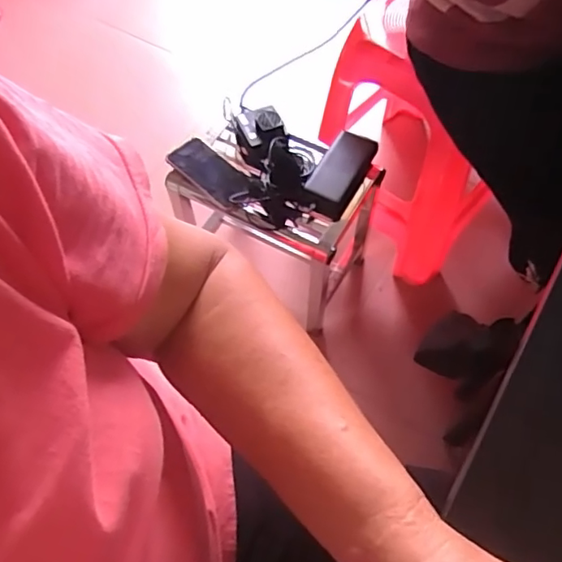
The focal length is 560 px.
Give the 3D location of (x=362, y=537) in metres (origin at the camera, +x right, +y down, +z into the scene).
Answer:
(0.037, 0.115, 0.253)

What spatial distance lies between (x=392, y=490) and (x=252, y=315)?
128 mm

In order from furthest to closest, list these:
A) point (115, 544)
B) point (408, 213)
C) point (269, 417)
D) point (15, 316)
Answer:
point (408, 213), point (269, 417), point (115, 544), point (15, 316)

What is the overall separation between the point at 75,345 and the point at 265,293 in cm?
13.6

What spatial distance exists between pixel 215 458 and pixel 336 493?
0.697 ft

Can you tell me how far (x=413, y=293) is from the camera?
3.894 ft

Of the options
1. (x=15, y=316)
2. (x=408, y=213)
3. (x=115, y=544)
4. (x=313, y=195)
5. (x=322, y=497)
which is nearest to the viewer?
(x=15, y=316)

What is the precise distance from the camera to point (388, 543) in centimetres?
24.2

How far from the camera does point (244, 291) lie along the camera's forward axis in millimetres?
349

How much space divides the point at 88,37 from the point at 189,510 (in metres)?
1.631

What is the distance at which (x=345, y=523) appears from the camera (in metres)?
0.261

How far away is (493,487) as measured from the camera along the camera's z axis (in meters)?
0.311

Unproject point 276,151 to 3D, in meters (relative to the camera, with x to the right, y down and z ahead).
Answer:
(-0.007, -0.205, 0.886)

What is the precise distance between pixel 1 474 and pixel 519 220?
0.779 meters

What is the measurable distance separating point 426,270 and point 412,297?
2.57 inches

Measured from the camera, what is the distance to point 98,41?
1.620m

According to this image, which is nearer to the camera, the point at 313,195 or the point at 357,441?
the point at 357,441

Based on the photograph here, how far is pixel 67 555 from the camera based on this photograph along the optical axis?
224 mm

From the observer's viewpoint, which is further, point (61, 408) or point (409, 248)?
point (409, 248)

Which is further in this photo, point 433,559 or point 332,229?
point 332,229

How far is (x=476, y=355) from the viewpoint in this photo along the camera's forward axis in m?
0.793

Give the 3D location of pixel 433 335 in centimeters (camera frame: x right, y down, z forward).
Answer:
(26.4, 9.5, 97.2)

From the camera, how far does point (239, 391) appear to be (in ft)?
1.040
